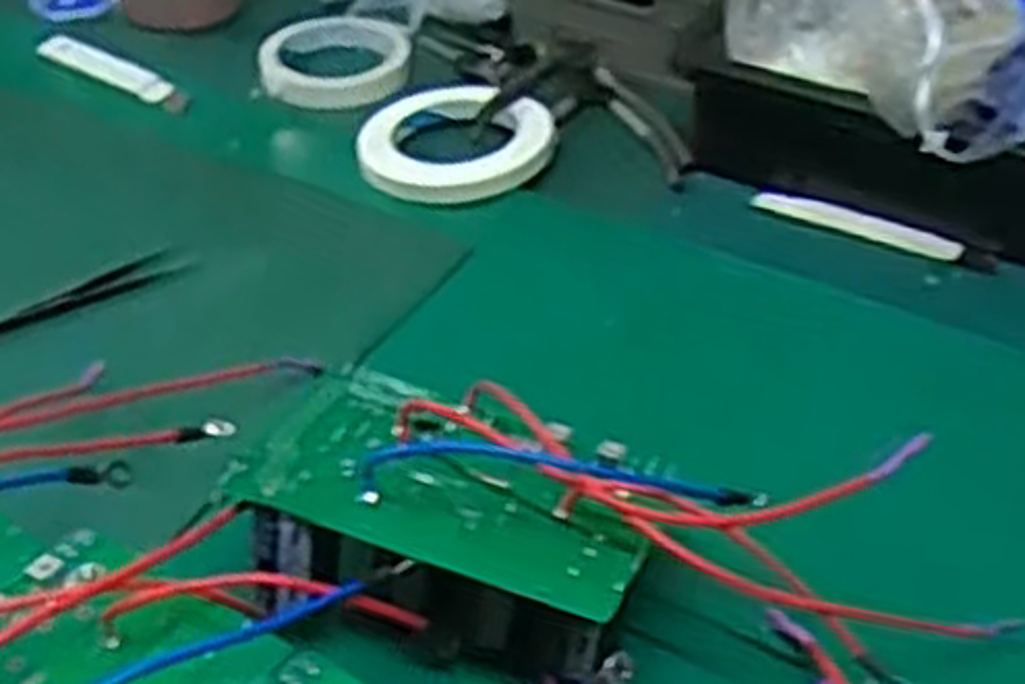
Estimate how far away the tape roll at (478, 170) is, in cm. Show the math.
Opposite edges: (354, 143), (558, 143)
True size ≈ 12.2 cm
Size in the image = 558 - 354 = 204 px
Focal length ≈ 1420 px
Distance = focal length × true size / size in the image = 1420 × 12.2 / 204 = 84.9 cm
